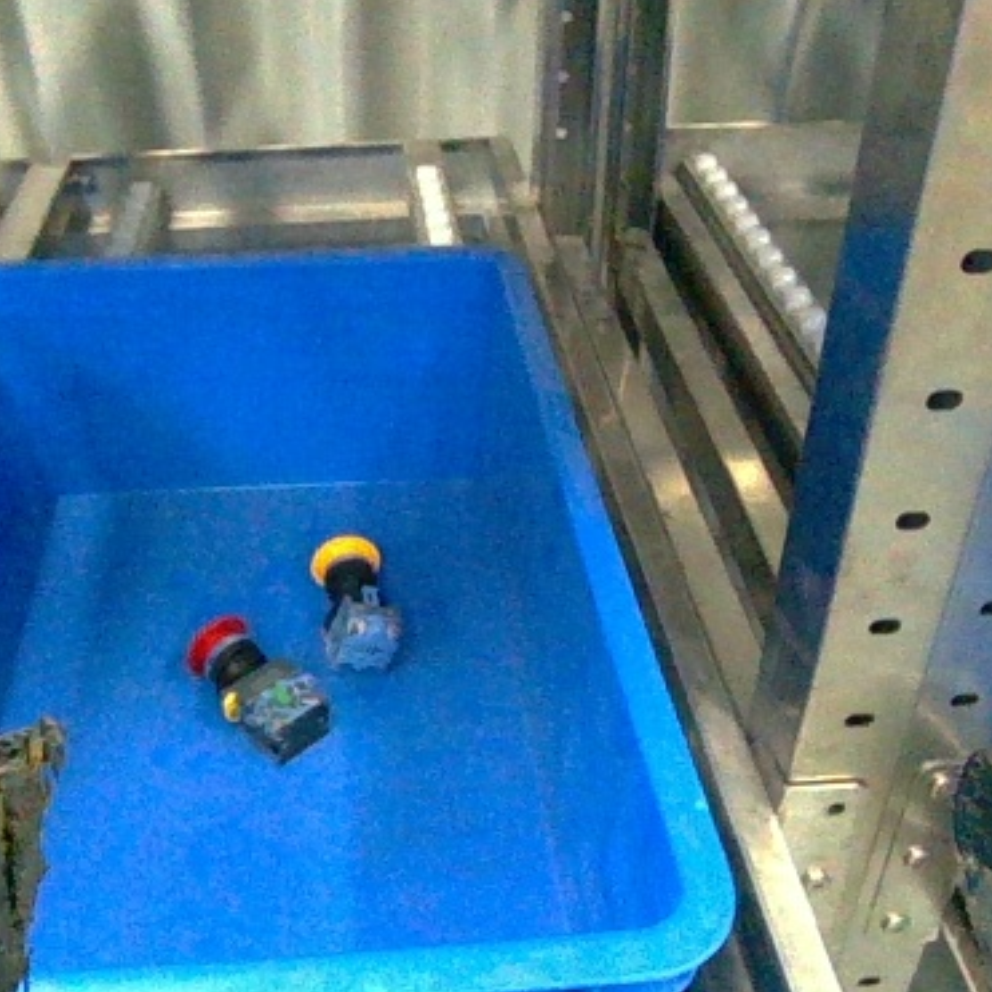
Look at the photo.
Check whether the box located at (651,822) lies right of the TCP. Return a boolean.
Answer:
True
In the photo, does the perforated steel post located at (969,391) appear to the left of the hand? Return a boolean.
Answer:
False
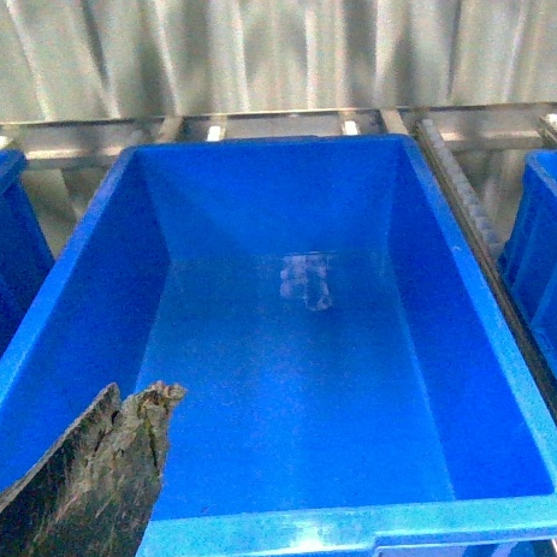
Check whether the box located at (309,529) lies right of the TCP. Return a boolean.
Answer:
False
